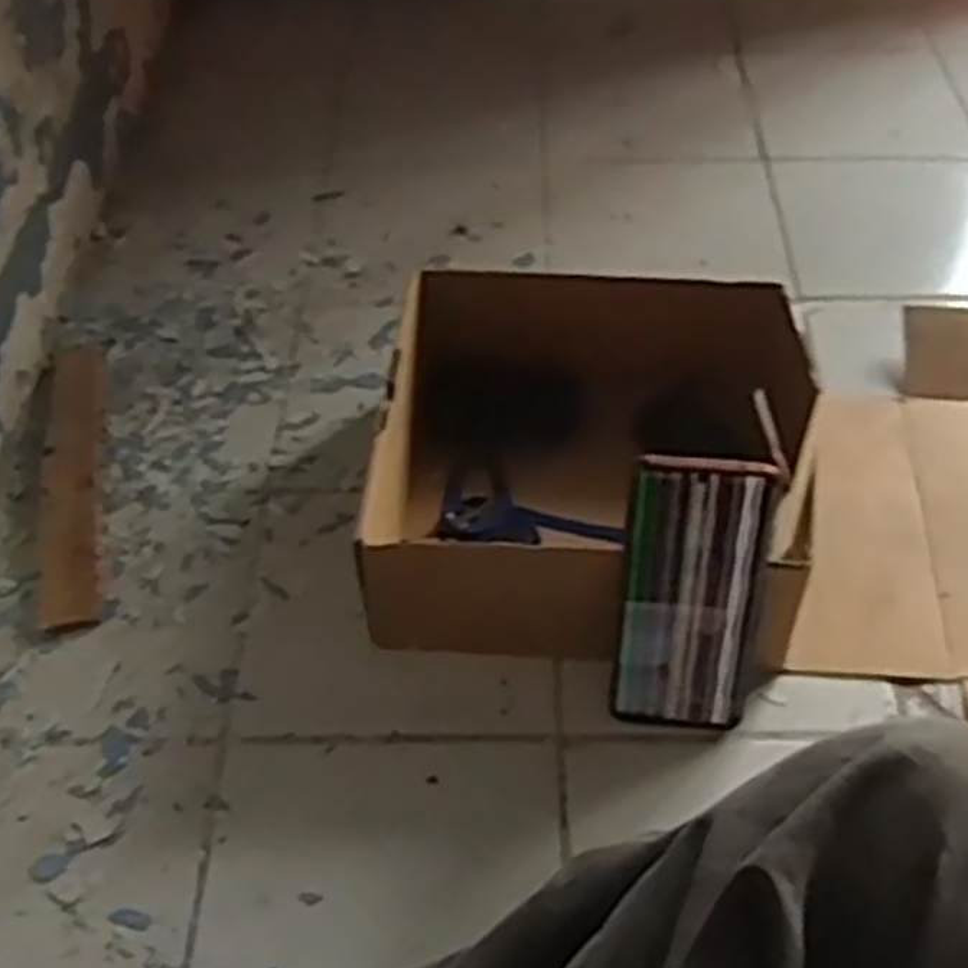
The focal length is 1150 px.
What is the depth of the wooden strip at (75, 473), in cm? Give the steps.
Edge pixels: (73, 347), (68, 631)
Physical span ≈ 20.2 cm
Span in the image = √((73 − 68)² + (631 − 347)²) = 284 px
Depth = focal length × physical span ÷ span in the image = 1150 × 20.2 ÷ 284 = 81.8 cm
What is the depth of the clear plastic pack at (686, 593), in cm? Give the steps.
Edge pixels: (710, 459), (678, 728)
Physical span ≈ 15.1 cm
Span in the image = √((710 − 678)² + (728 − 459)²) = 271 px
Depth = focal length × physical span ÷ span in the image = 1150 × 15.1 ÷ 271 = 64.1 cm
